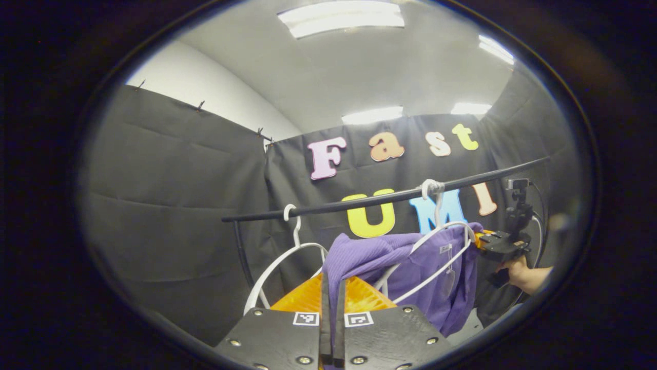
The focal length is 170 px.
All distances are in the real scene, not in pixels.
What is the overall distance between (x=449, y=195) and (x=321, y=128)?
2737 millimetres

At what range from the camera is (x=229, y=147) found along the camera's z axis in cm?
90.7

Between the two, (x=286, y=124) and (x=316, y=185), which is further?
(x=286, y=124)

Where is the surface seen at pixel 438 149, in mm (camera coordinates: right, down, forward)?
(763, -303, 934)

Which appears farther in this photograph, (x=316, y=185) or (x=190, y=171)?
(x=316, y=185)

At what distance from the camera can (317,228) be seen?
96.4 cm

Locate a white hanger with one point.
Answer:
(439, 218)

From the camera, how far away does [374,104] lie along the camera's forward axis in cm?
239.4

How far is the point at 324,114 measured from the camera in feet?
8.479

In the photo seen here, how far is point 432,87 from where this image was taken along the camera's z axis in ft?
5.941

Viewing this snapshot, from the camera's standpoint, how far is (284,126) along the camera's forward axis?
2280 millimetres

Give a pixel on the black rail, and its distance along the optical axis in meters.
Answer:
(359,203), 0.268 meters

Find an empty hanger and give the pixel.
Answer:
(282, 267)

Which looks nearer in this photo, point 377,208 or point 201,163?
point 201,163

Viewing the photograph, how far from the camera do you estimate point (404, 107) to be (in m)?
2.460

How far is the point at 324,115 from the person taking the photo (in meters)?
2.612

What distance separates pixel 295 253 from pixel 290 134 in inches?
82.00

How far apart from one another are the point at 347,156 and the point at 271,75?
1594 mm

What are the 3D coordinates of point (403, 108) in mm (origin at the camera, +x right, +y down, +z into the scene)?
(1389, -1666, 2508)

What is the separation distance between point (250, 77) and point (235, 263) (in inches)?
84.14
